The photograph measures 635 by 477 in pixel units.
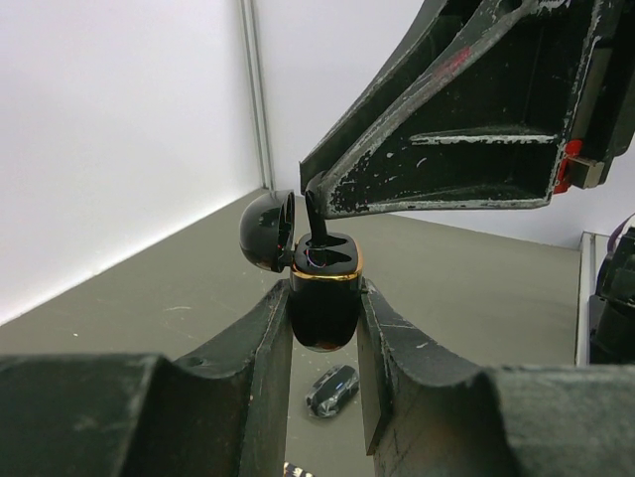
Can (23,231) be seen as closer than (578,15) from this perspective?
No

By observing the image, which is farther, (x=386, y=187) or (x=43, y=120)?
(x=43, y=120)

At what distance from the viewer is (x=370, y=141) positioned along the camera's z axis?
12.3 cm

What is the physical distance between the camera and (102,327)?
0.540 m

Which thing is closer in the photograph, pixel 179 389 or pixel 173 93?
pixel 179 389

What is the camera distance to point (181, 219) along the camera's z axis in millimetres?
834

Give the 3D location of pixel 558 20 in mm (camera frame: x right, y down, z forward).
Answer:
(70, -65, 113)

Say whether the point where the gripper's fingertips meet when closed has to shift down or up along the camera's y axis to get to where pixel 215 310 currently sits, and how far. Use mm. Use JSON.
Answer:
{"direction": "down", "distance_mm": 85}

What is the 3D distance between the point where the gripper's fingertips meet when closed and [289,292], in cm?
2.3

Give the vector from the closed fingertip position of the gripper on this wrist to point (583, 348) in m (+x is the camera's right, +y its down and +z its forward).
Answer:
(0.317, 0.114, 0.318)

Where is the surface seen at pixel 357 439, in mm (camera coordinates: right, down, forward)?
(34, 196, 377)

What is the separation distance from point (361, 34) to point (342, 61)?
0.211 feet

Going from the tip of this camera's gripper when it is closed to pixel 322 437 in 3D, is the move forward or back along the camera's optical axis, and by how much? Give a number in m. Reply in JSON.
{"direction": "forward", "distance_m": 0.231}

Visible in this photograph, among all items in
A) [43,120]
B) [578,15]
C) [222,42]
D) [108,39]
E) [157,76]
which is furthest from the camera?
[222,42]

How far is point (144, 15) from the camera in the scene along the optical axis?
2.204 ft

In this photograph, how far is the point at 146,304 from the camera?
583mm

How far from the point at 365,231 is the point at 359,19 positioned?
0.407 meters

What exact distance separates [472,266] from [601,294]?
0.784ft

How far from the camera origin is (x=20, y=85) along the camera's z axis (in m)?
0.544

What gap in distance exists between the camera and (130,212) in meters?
0.728

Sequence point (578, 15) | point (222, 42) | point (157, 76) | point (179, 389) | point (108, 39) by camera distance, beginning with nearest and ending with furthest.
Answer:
point (179, 389) < point (578, 15) < point (108, 39) < point (157, 76) < point (222, 42)

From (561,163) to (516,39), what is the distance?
0.043 meters

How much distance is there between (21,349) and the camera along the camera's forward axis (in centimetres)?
50.9

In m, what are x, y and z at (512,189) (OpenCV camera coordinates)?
(0.069, -0.018, 0.140)

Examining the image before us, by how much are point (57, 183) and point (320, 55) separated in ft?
1.815

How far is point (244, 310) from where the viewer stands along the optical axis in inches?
22.05
